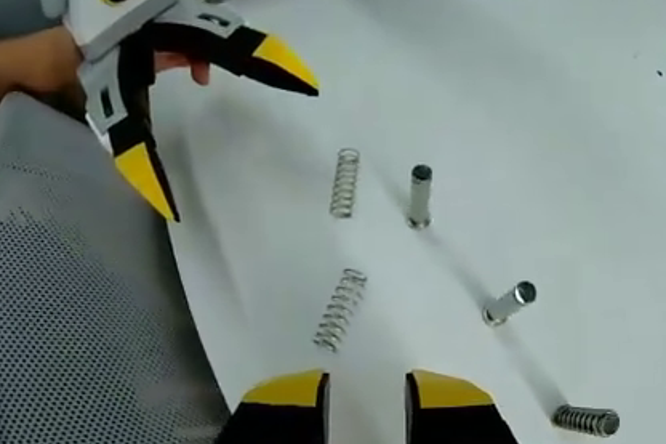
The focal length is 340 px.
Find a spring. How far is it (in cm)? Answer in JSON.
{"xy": [348, 295], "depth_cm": 21.5}
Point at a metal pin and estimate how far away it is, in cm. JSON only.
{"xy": [522, 295], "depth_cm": 14.3}
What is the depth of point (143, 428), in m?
0.17
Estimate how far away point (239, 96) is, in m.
0.32
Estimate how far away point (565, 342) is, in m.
0.18
